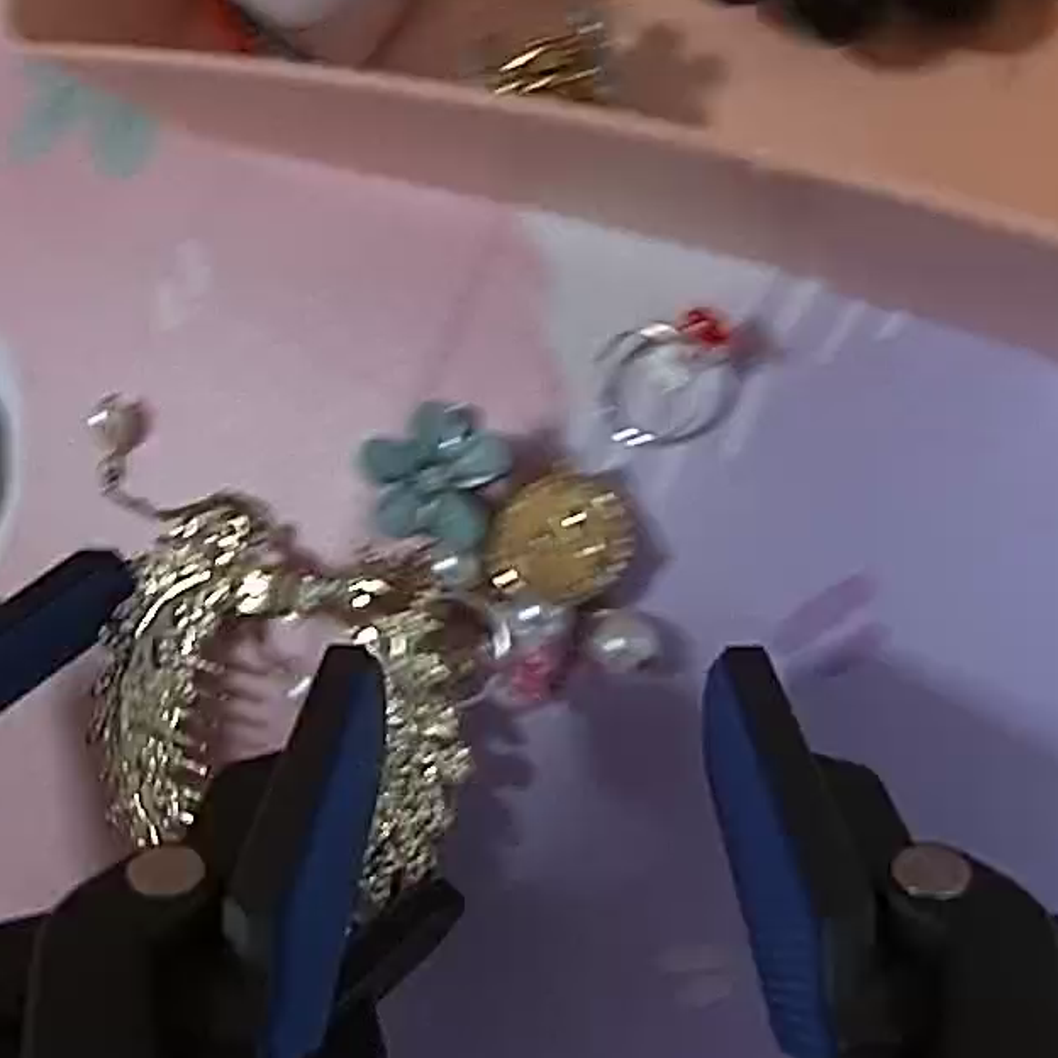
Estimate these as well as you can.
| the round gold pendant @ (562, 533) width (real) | 2.0 cm |
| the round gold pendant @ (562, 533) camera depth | 14.2 cm |
